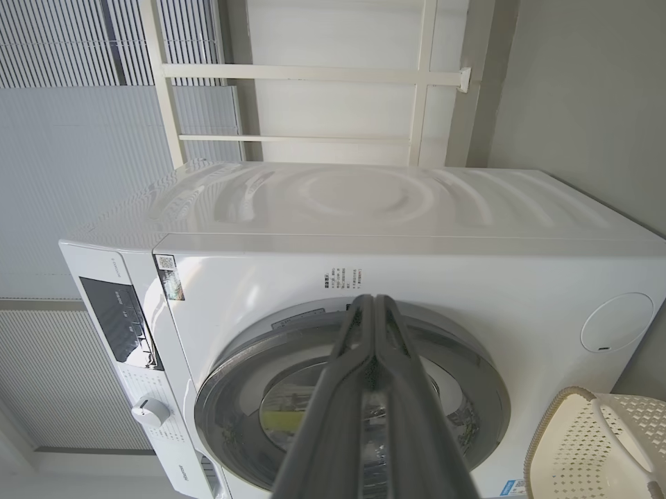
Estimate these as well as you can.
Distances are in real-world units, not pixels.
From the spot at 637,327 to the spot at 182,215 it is 0.627 m.
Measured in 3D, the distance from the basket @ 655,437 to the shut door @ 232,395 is 0.498 m.
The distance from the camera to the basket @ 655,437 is 0.330 m.
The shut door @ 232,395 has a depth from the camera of 0.446 m.
